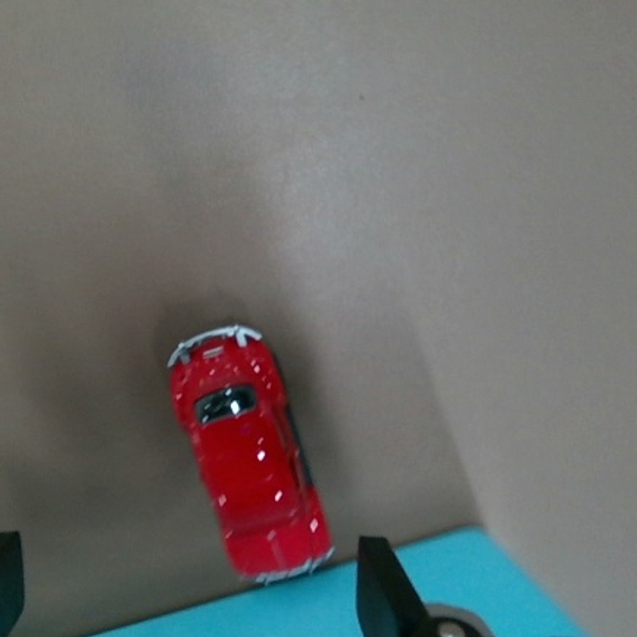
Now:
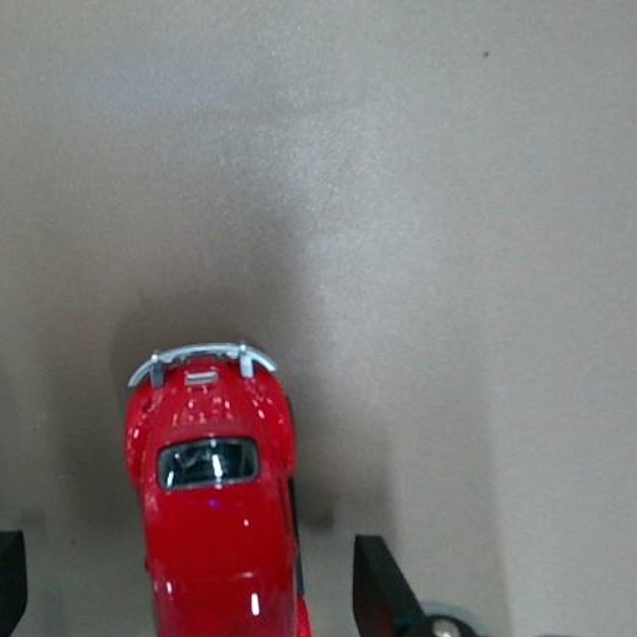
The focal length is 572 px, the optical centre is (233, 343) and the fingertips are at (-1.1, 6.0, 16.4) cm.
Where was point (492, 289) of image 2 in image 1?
[407, 257]
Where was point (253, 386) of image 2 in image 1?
[248, 351]
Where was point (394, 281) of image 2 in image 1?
[337, 262]
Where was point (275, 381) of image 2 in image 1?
[262, 346]
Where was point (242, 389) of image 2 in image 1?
[240, 355]
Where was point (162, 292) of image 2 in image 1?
[178, 300]
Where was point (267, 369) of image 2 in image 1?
[255, 339]
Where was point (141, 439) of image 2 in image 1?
[182, 399]
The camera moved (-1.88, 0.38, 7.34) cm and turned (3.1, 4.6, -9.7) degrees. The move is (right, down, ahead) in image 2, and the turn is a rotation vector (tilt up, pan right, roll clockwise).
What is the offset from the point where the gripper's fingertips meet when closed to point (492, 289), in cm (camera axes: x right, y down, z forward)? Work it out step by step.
In image 1: (407, 257)
Lens distortion: small
With the camera's turn undone = (407, 257) rotated by (-3.1, -4.6, 9.7) degrees = (366, 316)
Parallax in x = 366 − 492 = -126 px
Pixels from centre = 366 − 233 = 133 px
Depth = (focal length × move right − pixels from centre × move ahead) / parallax = (572 × (-1.88) − 133 × 7.34) / (-126) = (-1075.36 − 976.22) / (-126) = -2051.58 / (-126) = 16.3 cm
Right of the camera = (x − centre x) × depth / focal length = (492 − 233) × 16.3 / 572 = 7.4 cm
Down from the camera = (y − centre y) × depth / focal length = (289 − 343) × 16.3 / 572 = -1.5 cm
Offset = (right, down, depth) − fingertips = (7.4, -1.5, 16.3) − (-1.1, 6.0, 16.4) = (8.5, -7.5, -0.1) cm
Is that point where the fingertips would close? no
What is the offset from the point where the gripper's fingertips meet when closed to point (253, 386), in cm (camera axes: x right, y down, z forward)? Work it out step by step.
In image 1: (248, 351)
Lens distortion: small
With the camera's turn undone = (248, 351) rotated by (-3.1, -4.6, 9.7) degrees = (198, 380)
Parallax in x = 198 − 253 = -55 px
Pixels from centre = 198 − 233 = -35 px
Depth = (focal length × move right − pixels from centre × move ahead) / parallax = (572 × (-1.88) − (-35) × 7.34) / (-55) = (-1075.36 − (-256.9)) / (-55) = -818.46 / (-55) = 14.9 cm
Right of the camera = (x − centre x) × depth / focal length = (253 − 233) × 14.9 / 572 = 0.5 cm
Down from the camera = (y − centre y) × depth / focal length = (386 − 343) × 14.9 / 572 = 1.1 cm
Offset = (right, down, depth) − fingertips = (0.5, 1.1, 14.9) − (-1.1, 6.0, 16.4) = (1.6, -4.9, -1.5) cm
Is that point where the fingertips would close? no
